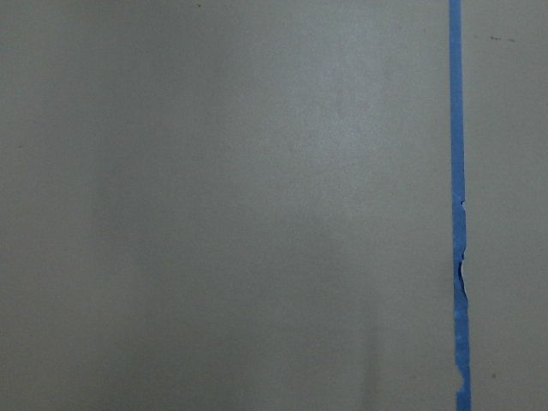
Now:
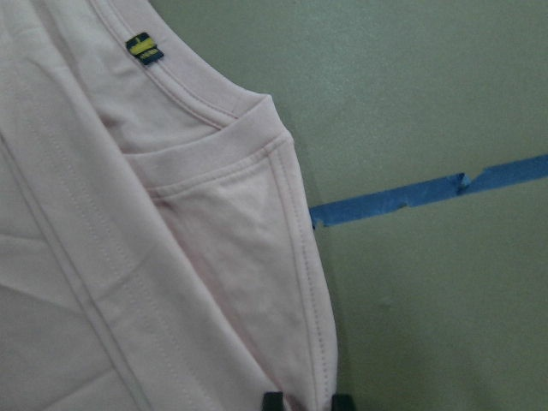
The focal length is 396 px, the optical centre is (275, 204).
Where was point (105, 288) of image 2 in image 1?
out of view
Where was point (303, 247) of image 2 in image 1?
out of view
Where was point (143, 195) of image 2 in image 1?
out of view
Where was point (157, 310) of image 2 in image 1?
out of view
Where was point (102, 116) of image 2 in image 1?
out of view
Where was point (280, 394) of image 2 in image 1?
out of view
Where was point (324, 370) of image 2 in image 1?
out of view
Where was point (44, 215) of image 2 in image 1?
out of view
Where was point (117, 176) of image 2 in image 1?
out of view
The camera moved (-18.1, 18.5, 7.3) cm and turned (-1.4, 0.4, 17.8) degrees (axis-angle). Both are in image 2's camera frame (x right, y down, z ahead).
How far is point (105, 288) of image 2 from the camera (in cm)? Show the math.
Match in image 1: out of view, so can't triangulate
Depth by eye ≈ 16.6 cm
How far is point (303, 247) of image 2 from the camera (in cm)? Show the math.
Match in image 1: out of view, so can't triangulate
Depth by eye ≈ 16.5 cm
